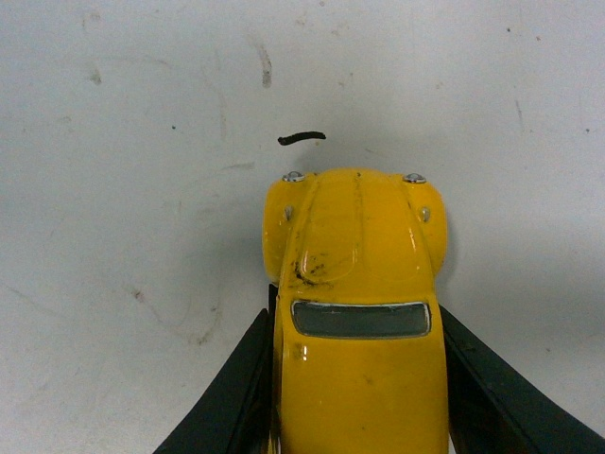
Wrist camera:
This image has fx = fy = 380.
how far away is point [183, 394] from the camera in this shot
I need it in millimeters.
Point [183, 394] is at a depth of 109 mm.
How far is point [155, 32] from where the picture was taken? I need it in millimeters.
The camera sees point [155, 32] at a depth of 117 mm.
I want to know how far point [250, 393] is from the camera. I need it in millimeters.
The estimated depth of point [250, 393] from the camera is 69 mm.
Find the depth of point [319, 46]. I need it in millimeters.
Point [319, 46] is at a depth of 121 mm.
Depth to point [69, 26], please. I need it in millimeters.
Looking through the camera, point [69, 26] is about 116 mm away.
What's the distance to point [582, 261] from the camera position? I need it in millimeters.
Point [582, 261] is at a depth of 121 mm.
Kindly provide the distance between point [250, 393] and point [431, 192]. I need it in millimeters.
The distance of point [250, 393] from point [431, 192] is about 63 mm.
